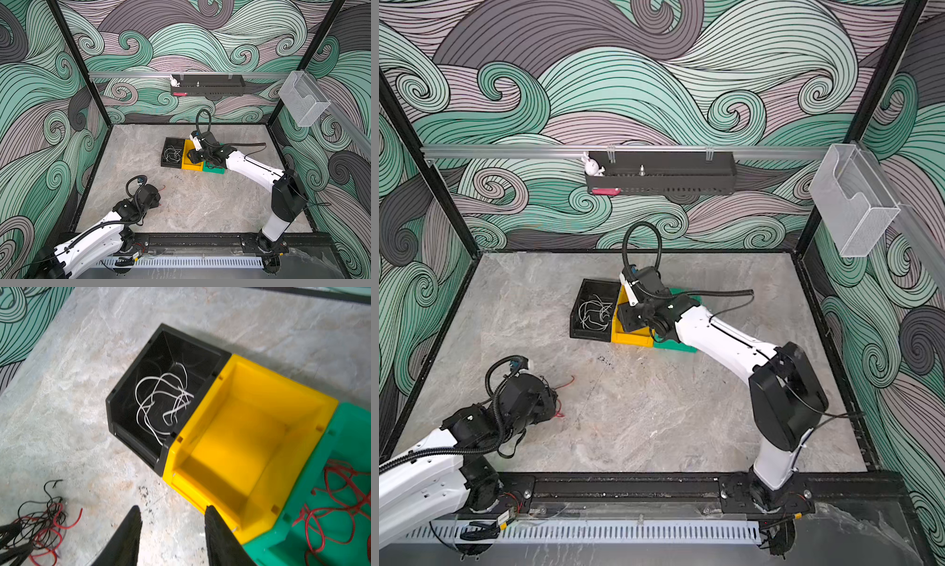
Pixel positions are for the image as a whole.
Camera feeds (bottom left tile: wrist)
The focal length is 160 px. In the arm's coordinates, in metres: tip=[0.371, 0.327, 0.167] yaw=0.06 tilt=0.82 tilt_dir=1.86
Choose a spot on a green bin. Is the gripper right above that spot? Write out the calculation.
Green bin: at (352, 422)
Spot straight below the gripper: (191, 496)
Offset right in the picture ≈ 0.167 m
Offset up in the picture ≈ 0.069 m
Picture right, in the arm's axes = (cos(yaw), sin(yaw)) = (cos(0.06), sin(0.06)) = (0.998, 0.060)
Picture up, in the arm's axes = (-sin(yaw), cos(yaw)) = (-0.060, 0.998)
Move = offset right × picture right + offset up × picture up = 0.167 × (0.998, 0.060) + 0.069 × (-0.060, 0.998) = (0.163, 0.079) m
Goal = tip + move = (0.371, 0.327) + (0.163, 0.079) = (0.534, 0.406) m
Distance to move = √(0.163² + 0.079²) = 0.181 m
Lined up (within 0.02 m)? 0.181 ≥ 0.02, so no
